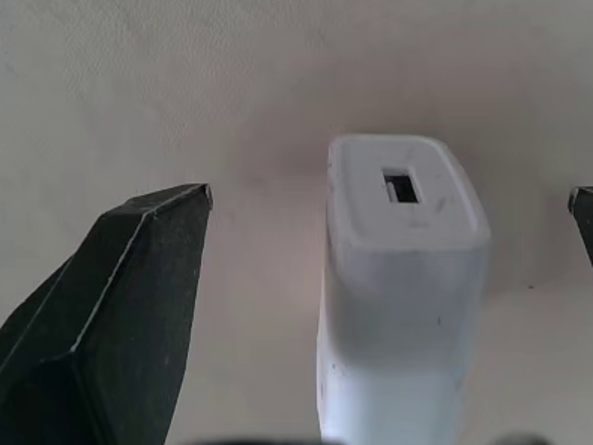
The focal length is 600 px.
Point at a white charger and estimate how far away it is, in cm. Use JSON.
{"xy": [409, 236], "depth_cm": 8.0}
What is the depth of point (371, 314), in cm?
8.2
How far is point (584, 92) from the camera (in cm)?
11.5
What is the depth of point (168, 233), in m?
0.084
